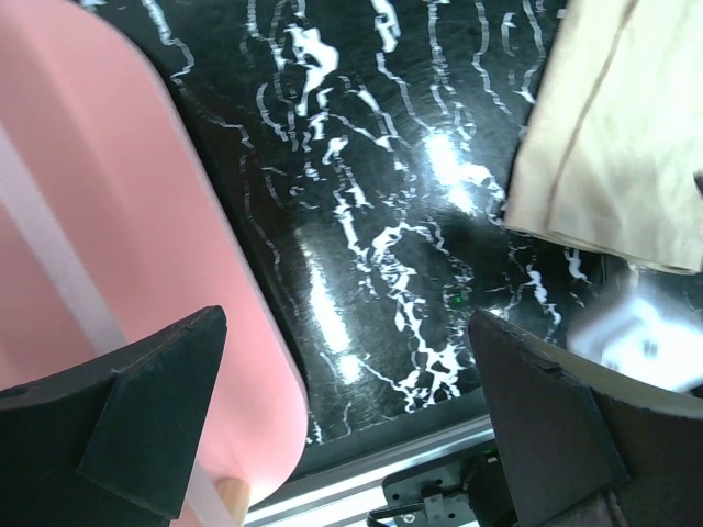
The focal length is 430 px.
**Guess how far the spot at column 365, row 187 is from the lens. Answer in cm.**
Approximately 31.7 centimetres.

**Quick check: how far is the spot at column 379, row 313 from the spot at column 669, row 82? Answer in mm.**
Approximately 268 millimetres.

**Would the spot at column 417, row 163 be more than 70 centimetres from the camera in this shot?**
Nope.

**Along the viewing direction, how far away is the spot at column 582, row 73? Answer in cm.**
Approximately 29.8 centimetres.

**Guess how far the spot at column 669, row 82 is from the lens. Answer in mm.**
Approximately 302 millimetres.

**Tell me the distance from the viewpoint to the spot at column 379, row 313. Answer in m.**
Approximately 0.342 metres.

